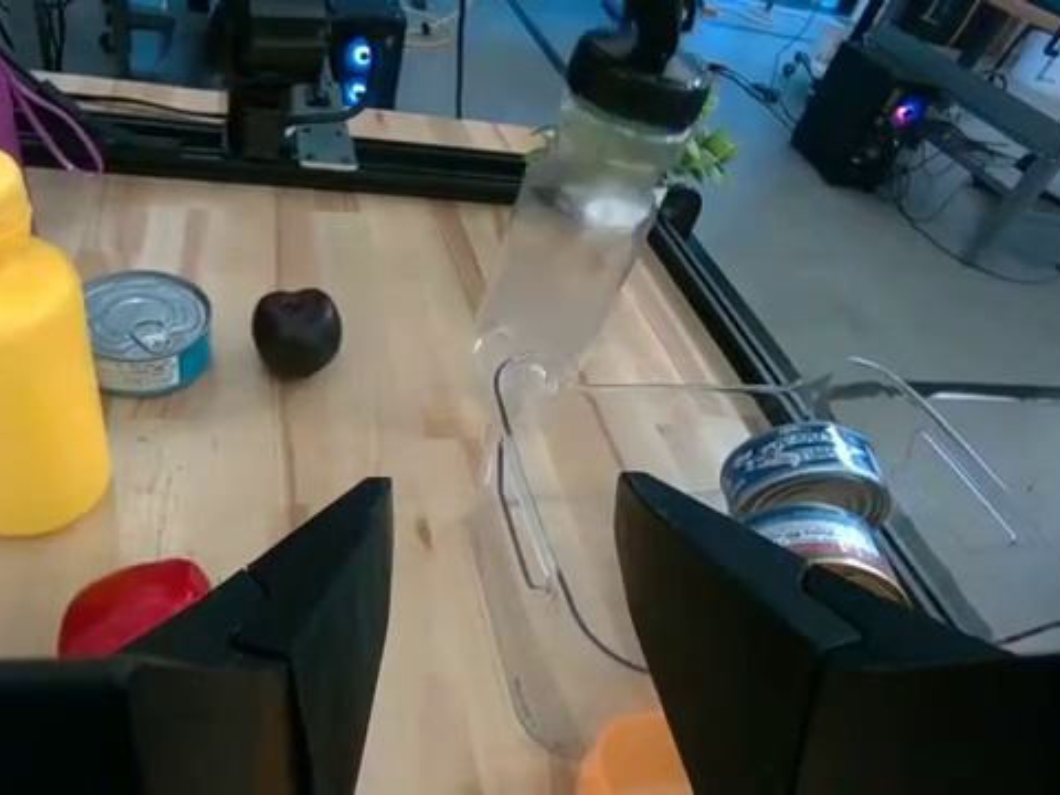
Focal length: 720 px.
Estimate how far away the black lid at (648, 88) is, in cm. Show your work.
Real span ~ 6.5 cm
Edges: (573, 54), (699, 112)
Apparent span = sqrt((699 - 573)**2 + (112 - 54)**2) = 139 px
Depth = focal length * real span / apparent span = 720 * 6.5 / 139 = 33.7 cm
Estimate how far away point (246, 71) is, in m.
0.554
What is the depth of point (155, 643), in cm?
6.1
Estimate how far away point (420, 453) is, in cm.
44.1
